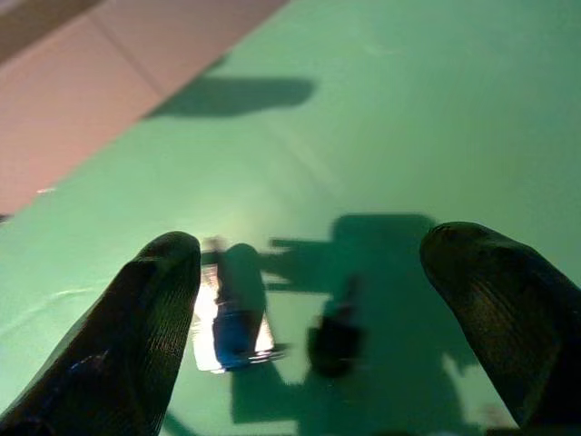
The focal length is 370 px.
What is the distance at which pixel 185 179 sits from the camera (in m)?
0.158

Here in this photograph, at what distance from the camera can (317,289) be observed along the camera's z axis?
151mm

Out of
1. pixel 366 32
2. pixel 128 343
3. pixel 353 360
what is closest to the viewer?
pixel 128 343

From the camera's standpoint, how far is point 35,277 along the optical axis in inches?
5.78

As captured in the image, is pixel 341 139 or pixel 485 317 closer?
pixel 485 317

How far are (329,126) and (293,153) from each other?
2.1 cm

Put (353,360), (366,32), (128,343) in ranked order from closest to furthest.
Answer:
1. (128,343)
2. (353,360)
3. (366,32)

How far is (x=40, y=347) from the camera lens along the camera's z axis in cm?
14.3

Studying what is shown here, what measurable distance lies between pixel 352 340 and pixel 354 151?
0.266ft

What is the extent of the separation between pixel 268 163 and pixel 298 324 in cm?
6.9

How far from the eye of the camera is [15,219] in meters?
0.149

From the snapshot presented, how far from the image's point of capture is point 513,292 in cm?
7.1

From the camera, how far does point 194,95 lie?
16.5 centimetres

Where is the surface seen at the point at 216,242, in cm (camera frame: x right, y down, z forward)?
(-3.1, 1.1, 15.3)

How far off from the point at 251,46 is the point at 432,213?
0.113 m

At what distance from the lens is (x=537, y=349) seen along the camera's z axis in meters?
0.065

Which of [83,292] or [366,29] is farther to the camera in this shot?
[366,29]

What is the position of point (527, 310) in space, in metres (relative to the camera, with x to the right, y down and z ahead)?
(0.044, 0.017, 0.067)

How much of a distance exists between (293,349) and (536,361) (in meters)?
0.094

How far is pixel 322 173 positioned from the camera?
0.162 metres

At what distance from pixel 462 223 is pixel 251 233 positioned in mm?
85

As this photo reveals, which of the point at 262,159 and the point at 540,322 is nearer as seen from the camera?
the point at 540,322

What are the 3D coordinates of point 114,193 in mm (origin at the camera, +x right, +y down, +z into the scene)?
(-74, -10, 154)
